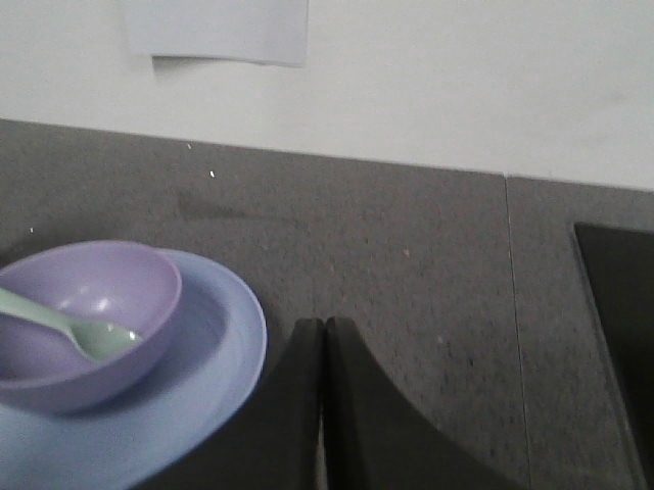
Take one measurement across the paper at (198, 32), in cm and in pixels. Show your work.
Actual span ≈ 20.6 cm
Endpoints: (128, 32), (306, 32)
Apparent span = 306 − 128 = 178 px
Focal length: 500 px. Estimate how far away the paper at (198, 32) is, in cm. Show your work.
Depth = focal length × actual span ÷ apparent span = 500 × 20.6 ÷ 178 = 57.9 cm
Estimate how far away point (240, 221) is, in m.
0.50
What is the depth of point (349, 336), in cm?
10.6
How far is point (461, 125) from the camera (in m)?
0.57
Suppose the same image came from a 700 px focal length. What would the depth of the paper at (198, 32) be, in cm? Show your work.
Depth = focal length × actual span ÷ apparent span = 700 × 20.6 ÷ 178 = 81.0 cm
